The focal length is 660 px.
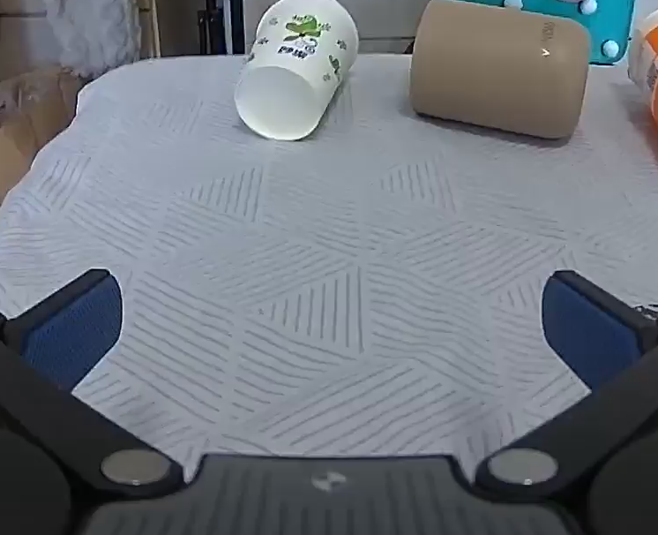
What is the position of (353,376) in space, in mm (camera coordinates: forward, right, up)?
(240, 9, -40)

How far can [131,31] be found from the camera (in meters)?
1.046

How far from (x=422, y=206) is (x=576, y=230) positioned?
7.9 cm

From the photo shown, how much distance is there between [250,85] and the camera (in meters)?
0.366

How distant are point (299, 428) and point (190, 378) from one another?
1.82 inches

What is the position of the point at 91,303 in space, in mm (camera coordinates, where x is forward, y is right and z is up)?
(123, -46, -8)

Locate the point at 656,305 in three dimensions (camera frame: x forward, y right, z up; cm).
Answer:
(26.5, 14.2, -2.3)

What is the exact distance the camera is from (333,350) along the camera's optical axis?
250mm

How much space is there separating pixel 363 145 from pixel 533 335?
0.571 ft

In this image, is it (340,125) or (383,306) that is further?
(340,125)

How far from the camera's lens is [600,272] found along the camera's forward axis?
28.5cm

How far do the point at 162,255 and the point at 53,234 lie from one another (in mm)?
59

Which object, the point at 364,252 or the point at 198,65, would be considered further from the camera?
the point at 198,65

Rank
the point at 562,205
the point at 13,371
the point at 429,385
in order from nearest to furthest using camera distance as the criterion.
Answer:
the point at 13,371
the point at 429,385
the point at 562,205

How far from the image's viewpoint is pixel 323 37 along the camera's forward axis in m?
0.379

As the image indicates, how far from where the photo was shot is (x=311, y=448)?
21.2 centimetres

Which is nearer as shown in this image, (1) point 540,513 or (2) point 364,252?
(1) point 540,513

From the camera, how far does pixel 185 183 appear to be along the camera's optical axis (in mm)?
345

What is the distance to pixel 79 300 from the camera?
119 mm

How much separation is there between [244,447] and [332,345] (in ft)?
0.189

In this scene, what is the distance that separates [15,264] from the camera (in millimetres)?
282

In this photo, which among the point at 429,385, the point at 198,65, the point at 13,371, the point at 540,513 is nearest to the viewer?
the point at 540,513

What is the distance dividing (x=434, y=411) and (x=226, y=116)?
257mm
